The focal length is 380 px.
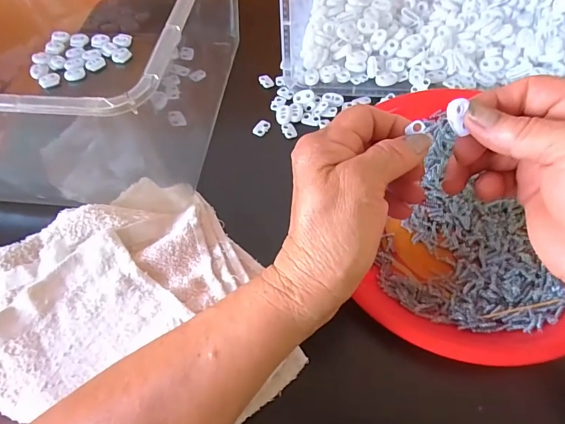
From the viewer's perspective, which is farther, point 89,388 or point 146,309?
point 146,309

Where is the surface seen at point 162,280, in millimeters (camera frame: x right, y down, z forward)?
(-92, 53, 294)

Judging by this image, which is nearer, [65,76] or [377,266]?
[377,266]

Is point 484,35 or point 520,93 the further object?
point 484,35

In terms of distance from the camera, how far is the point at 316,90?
399 mm

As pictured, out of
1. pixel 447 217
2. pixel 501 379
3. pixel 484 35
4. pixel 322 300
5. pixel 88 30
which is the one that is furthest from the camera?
pixel 88 30

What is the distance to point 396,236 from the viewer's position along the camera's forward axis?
30.7 centimetres

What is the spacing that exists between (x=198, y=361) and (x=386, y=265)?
162mm

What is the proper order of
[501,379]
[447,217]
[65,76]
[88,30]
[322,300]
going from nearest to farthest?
[322,300]
[501,379]
[447,217]
[65,76]
[88,30]

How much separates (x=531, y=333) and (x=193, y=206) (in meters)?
0.267

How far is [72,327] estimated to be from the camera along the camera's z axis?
0.276m

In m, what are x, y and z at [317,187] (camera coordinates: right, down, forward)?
(0.018, -0.013, 0.198)

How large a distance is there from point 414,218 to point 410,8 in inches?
9.91

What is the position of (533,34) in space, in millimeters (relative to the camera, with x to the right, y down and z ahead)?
(250, -177, 380)

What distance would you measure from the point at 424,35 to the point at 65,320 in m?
0.423

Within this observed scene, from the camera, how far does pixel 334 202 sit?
0.643ft

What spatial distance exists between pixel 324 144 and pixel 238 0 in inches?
11.61

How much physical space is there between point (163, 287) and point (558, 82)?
11.15 inches

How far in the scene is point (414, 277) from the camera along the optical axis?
0.291 m

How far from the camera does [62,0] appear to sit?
1005 mm

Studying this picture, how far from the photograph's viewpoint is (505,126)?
0.681 ft

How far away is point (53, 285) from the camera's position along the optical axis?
0.291 meters

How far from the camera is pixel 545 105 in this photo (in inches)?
8.38
